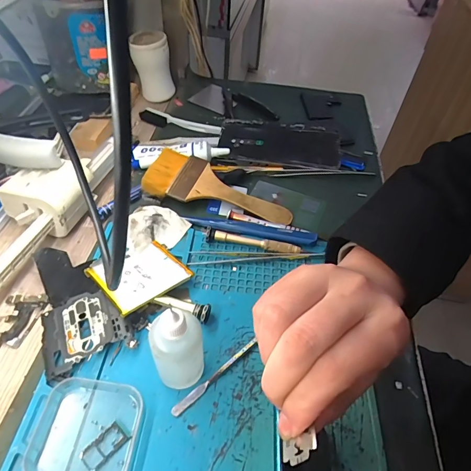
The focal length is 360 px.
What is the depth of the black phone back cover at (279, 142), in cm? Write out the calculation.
Edge pixels: (219, 138), (340, 150)
True span ~ 16.0 cm
Apparent span = sqrt((340 - 219)**2 + (150 - 138)**2) = 122 px
Distance from the camera = focal length * true span / apparent span = 360 * 16.0 / 122 = 47.2 cm
